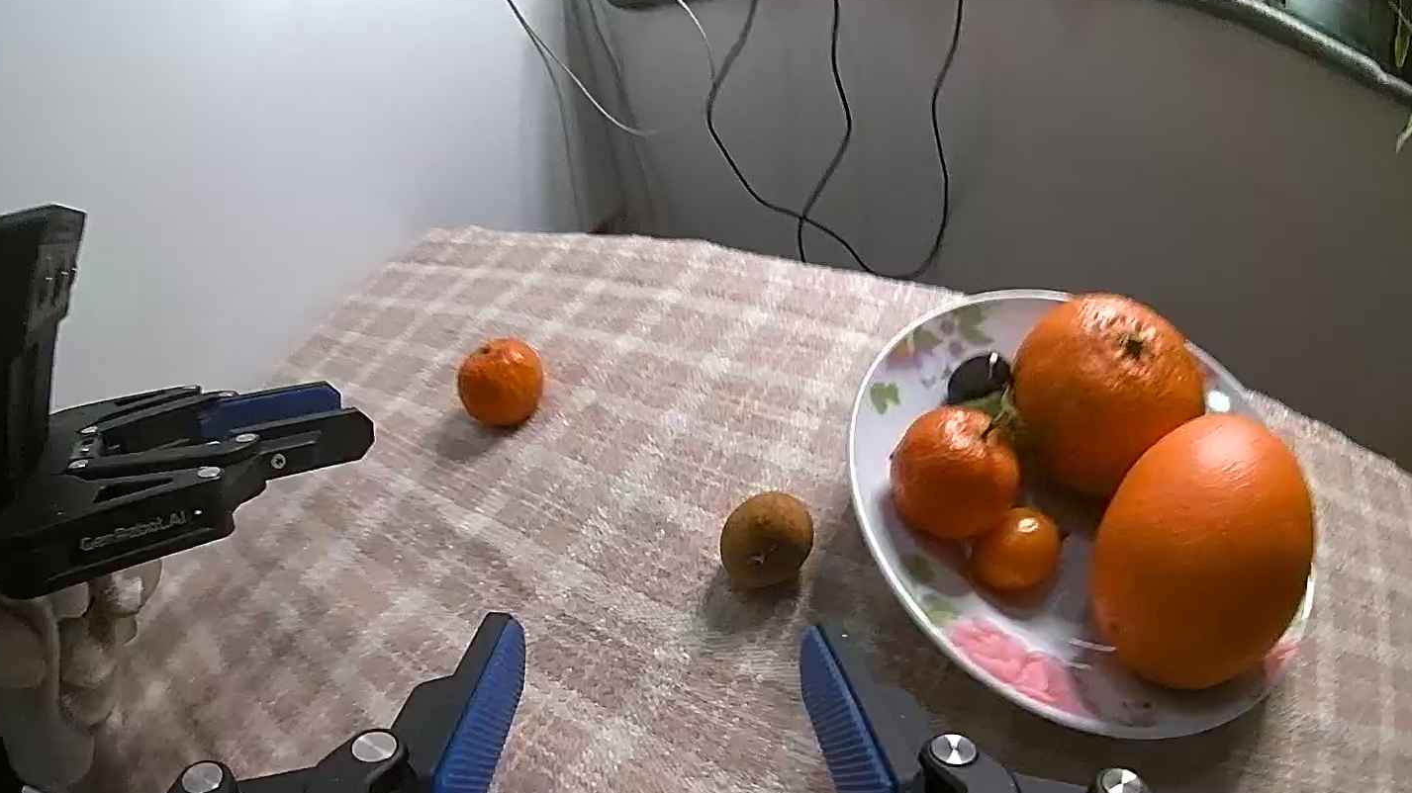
The real width of the small brown fruit at pixel 764,544 is roughly 28 mm.
Between the flowered plate at pixel 1034,647 and the small brown fruit at pixel 764,544, the more distant from the lens is the small brown fruit.
The small brown fruit at pixel 764,544 lies at a distance from the flowered plate at pixel 1034,647 of about 85 mm.
